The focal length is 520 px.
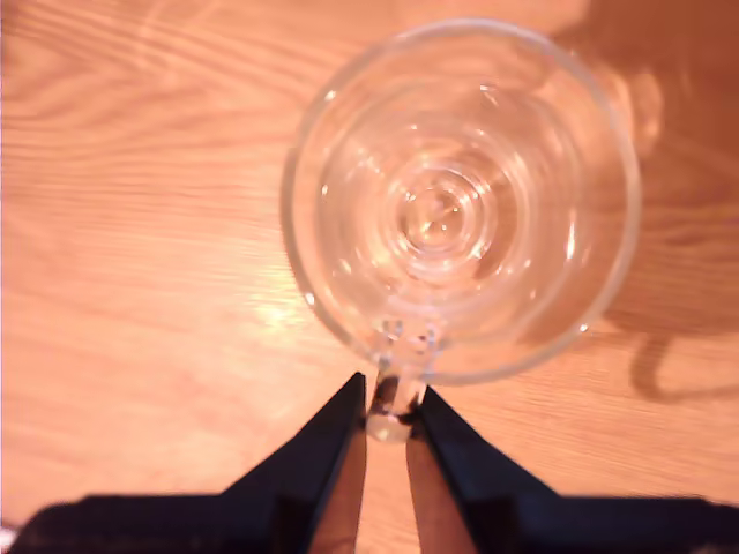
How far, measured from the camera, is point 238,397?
0.837 feet

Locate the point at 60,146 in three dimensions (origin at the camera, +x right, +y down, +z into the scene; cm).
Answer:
(-14.8, -6.1, 24.7)

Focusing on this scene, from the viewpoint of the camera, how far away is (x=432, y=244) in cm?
20.4

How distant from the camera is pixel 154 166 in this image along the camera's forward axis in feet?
0.796

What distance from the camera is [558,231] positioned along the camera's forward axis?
0.206m

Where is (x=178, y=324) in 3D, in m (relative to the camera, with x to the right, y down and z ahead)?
(-0.095, 0.023, 0.253)

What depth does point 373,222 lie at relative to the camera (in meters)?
0.205

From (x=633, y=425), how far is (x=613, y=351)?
0.035m

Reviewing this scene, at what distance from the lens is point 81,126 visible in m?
0.244

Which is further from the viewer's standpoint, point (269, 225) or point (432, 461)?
point (269, 225)

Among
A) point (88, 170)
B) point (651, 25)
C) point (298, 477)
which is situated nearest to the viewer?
point (298, 477)

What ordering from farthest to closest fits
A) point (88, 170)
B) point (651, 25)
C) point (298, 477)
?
point (88, 170), point (651, 25), point (298, 477)

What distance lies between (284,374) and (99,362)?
0.309ft

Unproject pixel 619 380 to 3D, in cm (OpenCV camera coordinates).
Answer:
(10.6, 4.5, 22.9)

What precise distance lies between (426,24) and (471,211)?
0.082 meters

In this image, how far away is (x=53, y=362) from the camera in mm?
266

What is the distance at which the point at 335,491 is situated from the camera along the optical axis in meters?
0.087

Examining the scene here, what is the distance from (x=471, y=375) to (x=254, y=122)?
14.7 cm

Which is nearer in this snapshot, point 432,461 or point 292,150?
point 432,461

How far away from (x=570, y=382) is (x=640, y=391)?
2.9 cm

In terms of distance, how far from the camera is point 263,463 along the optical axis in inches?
3.47

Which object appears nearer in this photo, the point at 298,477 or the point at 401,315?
the point at 298,477

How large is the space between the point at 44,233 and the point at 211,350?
9.9 cm
